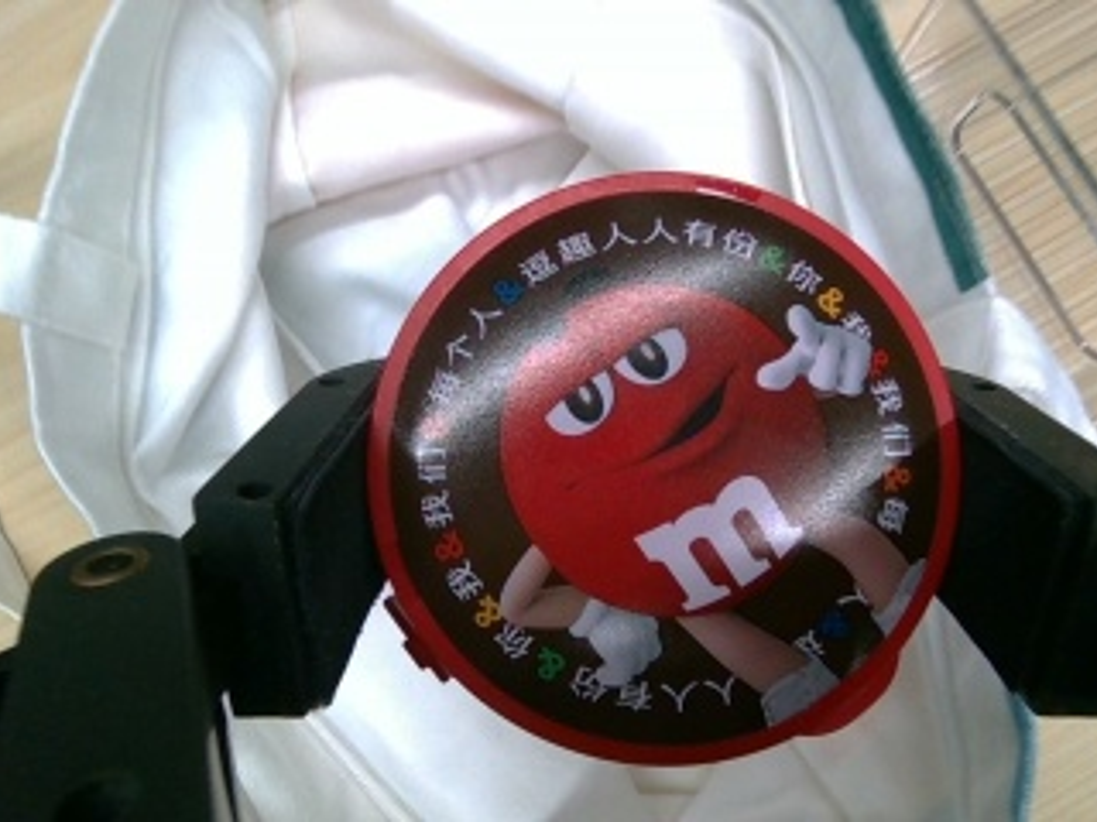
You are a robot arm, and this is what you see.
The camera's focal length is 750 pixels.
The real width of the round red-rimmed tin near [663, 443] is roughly 2.6 inches.
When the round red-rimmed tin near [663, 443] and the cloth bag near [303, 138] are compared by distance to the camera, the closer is the round red-rimmed tin.
